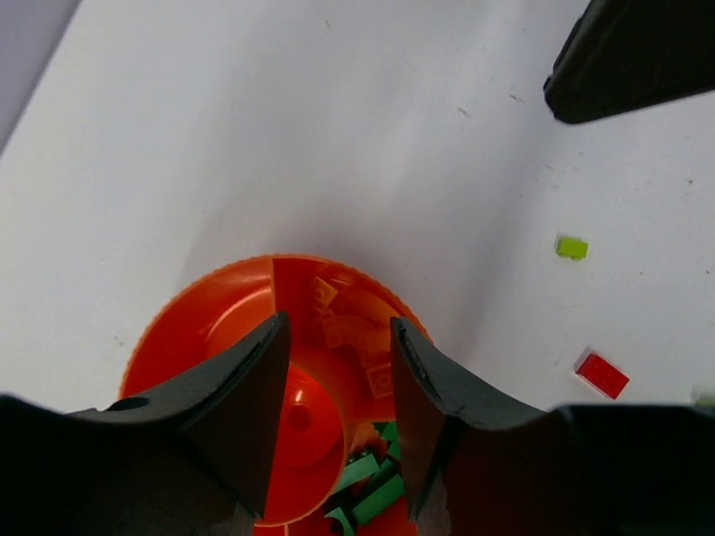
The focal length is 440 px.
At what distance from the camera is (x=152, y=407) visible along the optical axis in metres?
0.071

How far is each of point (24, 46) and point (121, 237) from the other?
15.3 centimetres

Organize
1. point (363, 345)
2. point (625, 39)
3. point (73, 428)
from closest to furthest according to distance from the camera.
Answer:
point (73, 428), point (625, 39), point (363, 345)

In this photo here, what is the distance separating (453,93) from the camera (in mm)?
295

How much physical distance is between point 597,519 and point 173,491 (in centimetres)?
5.5

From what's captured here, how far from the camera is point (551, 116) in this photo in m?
0.289

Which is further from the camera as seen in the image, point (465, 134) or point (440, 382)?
point (465, 134)

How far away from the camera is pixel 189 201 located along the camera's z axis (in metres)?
0.301

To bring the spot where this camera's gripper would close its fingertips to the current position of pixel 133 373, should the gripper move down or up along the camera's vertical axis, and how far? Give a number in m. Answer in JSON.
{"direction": "down", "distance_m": 0.029}

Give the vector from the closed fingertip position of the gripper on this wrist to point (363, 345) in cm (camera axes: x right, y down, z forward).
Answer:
(1.0, 2.2, 8.1)

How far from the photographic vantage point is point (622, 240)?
0.276 metres

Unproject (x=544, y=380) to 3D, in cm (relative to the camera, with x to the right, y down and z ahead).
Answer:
(11.7, 6.8, 27.0)

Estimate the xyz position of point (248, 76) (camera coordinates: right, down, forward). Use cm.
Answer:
(-7.6, -13.8, 30.8)

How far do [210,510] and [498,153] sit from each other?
272mm

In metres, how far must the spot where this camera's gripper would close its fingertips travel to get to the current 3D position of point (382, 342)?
0.082

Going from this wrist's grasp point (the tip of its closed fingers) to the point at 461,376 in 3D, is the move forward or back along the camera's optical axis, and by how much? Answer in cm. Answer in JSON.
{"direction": "back", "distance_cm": 5.8}

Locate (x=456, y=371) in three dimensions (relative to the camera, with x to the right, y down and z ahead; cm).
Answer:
(2.2, 2.2, 9.5)

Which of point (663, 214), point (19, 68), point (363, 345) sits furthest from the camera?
point (19, 68)

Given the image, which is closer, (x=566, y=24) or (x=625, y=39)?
(x=625, y=39)

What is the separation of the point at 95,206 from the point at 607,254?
13.65 inches

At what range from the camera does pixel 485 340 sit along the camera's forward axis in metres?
0.276

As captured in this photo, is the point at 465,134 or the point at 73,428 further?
the point at 465,134

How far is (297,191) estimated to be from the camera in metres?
0.296

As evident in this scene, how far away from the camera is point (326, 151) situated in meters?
0.298

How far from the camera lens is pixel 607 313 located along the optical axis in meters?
0.272

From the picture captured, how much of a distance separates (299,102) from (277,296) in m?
0.167
